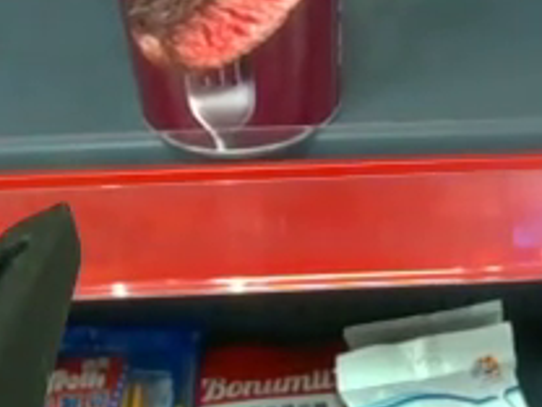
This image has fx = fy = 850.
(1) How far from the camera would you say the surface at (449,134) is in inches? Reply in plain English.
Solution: The scene depth at the surface at (449,134) is 10.7 inches.
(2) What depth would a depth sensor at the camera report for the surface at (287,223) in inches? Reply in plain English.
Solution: Looking through the camera, the surface at (287,223) is about 10.4 inches away.
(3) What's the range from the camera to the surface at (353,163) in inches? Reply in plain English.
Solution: Seen from the camera, the surface at (353,163) lies at a depth of 10.3 inches.
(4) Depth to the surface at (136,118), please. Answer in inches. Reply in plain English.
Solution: The range from the camera to the surface at (136,118) is 11.2 inches.
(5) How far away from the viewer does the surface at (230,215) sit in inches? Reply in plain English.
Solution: The surface at (230,215) sits 10.4 inches from the camera.
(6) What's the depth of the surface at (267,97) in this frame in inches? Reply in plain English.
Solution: The surface at (267,97) appears at a camera distance of 9.9 inches.
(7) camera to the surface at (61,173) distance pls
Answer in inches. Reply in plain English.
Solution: In camera coordinates, the surface at (61,173) has a depth of 10.6 inches.
